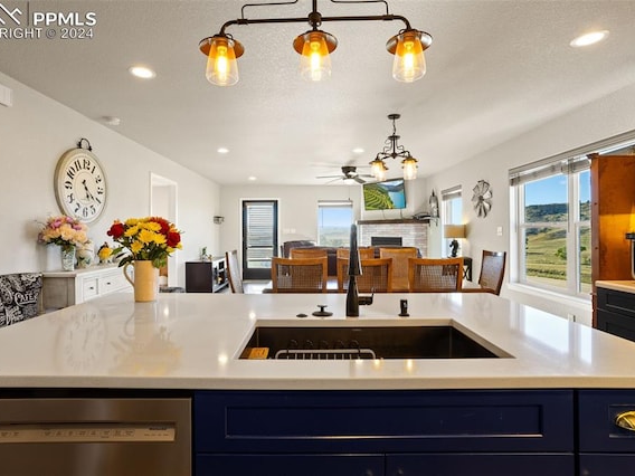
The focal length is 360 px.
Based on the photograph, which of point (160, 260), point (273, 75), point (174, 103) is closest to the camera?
point (160, 260)

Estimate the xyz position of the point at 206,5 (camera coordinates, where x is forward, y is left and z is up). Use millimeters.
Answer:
(1830, 572, 1196)

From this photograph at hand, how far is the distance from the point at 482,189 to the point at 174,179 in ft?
15.7

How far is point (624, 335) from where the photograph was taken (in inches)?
93.3

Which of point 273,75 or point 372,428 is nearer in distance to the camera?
point 372,428

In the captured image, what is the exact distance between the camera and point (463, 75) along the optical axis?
105 inches

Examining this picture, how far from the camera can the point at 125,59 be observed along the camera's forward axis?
237 centimetres

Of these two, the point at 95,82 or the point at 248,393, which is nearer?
the point at 248,393

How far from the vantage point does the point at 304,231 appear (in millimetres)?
8724

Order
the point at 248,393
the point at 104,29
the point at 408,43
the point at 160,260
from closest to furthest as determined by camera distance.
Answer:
the point at 248,393 → the point at 408,43 → the point at 160,260 → the point at 104,29

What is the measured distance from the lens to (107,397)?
842 millimetres

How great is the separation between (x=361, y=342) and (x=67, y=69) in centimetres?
276

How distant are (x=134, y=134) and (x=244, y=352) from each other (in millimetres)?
3816

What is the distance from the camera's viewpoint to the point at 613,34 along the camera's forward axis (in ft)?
7.05

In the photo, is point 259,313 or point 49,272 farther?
point 49,272

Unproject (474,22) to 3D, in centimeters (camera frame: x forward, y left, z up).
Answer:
(202, -88, 121)

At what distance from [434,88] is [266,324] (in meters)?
2.45

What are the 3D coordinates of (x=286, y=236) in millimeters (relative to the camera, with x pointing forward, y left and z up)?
(8696, 752, 41)

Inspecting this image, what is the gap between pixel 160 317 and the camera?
1.38 m

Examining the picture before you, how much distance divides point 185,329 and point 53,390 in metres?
0.41

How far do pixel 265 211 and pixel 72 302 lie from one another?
611cm

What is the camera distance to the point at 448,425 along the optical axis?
851 mm

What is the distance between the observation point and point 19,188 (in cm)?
272
